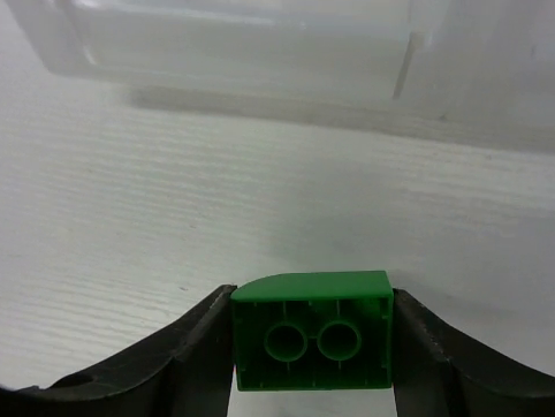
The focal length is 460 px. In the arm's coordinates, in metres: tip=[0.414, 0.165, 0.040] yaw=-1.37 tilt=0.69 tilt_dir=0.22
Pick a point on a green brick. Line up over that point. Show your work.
Green brick: at (312, 331)
Going straight down, the gripper lands at: (311, 297)
Offset right in the image ≈ 0.000 m
Offset up in the image ≈ -0.010 m
Image right, in the arm's axes = (cos(yaw), sin(yaw)) = (cos(-1.37), sin(-1.37)) = (0.199, -0.980)
Image up, in the arm's axes = (-sin(yaw), cos(yaw)) = (0.980, 0.199)
Move = offset right × image right + offset up × image up = 0.000 × (0.199, -0.980) + (-0.010) × (0.980, 0.199) = (-0.010, -0.002) m
New position = tip + move = (0.414, 0.165) + (-0.010, -0.002) = (0.404, 0.163) m
Length of the move = √((-0.010)² + (-0.002)²) = 0.010 m
Lined up before the move (within 0.02 m)? 0.010 < 0.02, so yes
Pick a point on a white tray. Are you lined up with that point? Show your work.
White tray: at (235, 29)
Going straight down, the gripper lands at: (311, 297)
Offset right in the image ≈ -0.019 m
Offset up in the image ≈ 0.078 m
Image right, in the arm's axes = (cos(yaw), sin(yaw)) = (cos(-1.37), sin(-1.37)) = (0.199, -0.980)
Image up, in the arm's axes = (-sin(yaw), cos(yaw)) = (0.980, 0.199)
Move = offset right × image right + offset up × image up = -0.019 × (0.199, -0.980) + 0.078 × (0.980, 0.199) = (0.073, 0.034) m
New position = tip + move = (0.414, 0.165) + (0.073, 0.034) = (0.487, 0.199) m
Length of the move = √(0.073² + 0.034²) = 0.081 m
Lined up (within 0.02 m)? 0.081 ≥ 0.02, so no
